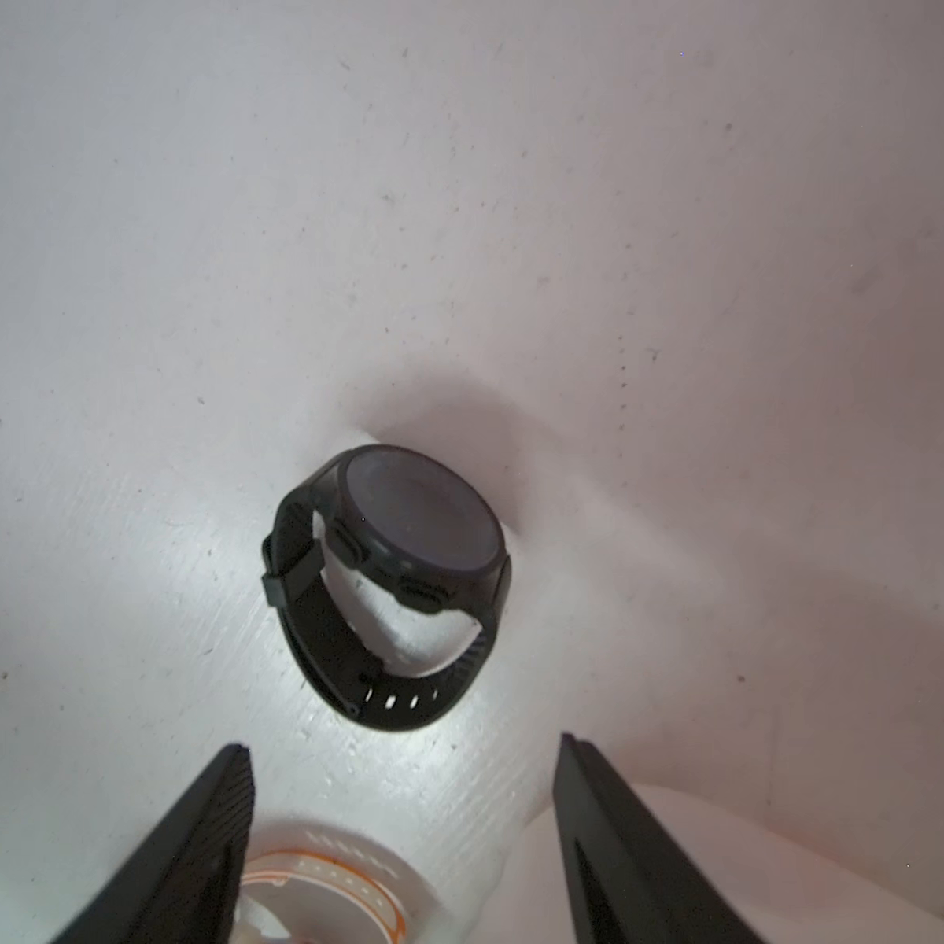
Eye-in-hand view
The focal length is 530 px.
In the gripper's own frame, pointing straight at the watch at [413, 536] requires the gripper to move up.
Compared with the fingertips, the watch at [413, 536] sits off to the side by 0.1 cm to the left.
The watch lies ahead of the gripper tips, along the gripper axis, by 3.5 cm.
